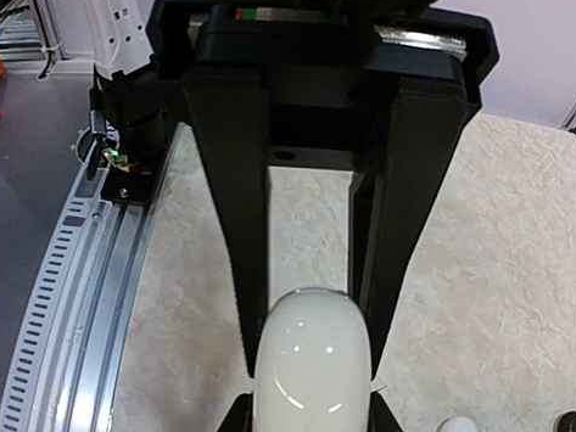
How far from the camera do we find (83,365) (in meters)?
0.381

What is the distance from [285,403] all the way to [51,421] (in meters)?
0.406

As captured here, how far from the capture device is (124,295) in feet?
1.415

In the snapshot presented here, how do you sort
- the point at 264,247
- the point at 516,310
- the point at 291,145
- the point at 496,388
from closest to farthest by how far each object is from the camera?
the point at 264,247, the point at 291,145, the point at 496,388, the point at 516,310

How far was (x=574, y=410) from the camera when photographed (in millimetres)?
379

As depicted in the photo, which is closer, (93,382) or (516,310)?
(93,382)

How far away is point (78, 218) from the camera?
479 millimetres

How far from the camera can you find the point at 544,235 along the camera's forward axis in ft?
1.708

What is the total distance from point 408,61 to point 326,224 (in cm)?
41.2

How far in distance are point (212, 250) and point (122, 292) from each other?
115 mm

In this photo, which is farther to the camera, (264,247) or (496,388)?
(496,388)

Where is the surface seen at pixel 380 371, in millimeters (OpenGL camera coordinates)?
(96, -164, -407)

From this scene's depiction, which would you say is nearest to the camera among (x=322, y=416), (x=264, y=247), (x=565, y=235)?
(x=322, y=416)

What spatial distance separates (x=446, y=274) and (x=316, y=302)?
44.3 cm

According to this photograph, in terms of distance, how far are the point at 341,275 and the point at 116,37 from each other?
14.18 inches

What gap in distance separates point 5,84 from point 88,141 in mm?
272

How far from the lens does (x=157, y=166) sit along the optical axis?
1.707ft

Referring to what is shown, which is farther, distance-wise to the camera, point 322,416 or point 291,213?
point 291,213

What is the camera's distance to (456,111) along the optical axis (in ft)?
0.307

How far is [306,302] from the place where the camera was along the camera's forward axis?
3.13 inches

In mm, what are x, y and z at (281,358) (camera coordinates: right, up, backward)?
(-1, -26, -72)

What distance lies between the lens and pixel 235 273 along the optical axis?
0.100 meters

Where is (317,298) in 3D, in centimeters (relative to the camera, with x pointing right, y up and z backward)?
(0.6, -1.6, -8.0)
